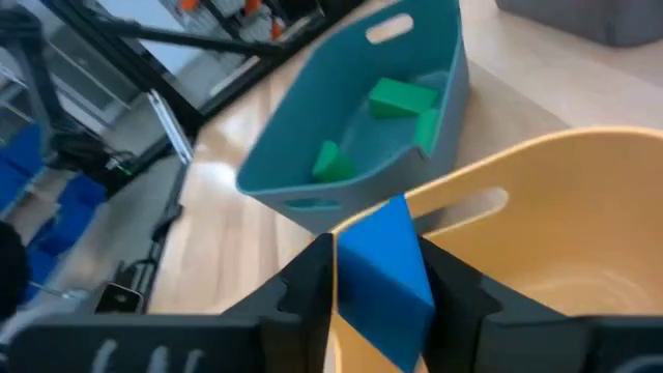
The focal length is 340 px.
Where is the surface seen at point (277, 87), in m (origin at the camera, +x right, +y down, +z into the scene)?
(-0.092, -0.166, 0.549)

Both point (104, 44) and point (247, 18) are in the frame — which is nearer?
point (104, 44)

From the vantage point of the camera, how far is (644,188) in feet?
0.361

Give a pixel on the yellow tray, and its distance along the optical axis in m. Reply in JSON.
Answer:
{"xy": [549, 197], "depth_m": 0.138}

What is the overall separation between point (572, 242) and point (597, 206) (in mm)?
27

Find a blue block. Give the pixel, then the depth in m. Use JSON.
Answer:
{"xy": [383, 278], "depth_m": 0.080}

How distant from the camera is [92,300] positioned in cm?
33.2

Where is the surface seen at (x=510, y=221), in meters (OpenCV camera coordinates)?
(0.080, 0.015, 0.150)

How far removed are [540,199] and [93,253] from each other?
11.787ft

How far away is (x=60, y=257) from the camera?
268.8 centimetres

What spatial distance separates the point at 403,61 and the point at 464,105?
0.081 metres

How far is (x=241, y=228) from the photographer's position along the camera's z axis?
351 mm

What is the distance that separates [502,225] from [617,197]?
43 mm

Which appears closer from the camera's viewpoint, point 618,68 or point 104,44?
point 618,68

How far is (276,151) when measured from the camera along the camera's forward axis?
0.275 metres

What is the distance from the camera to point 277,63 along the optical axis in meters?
0.606

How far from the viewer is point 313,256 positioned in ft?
0.279

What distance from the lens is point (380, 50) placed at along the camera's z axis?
31.5 cm
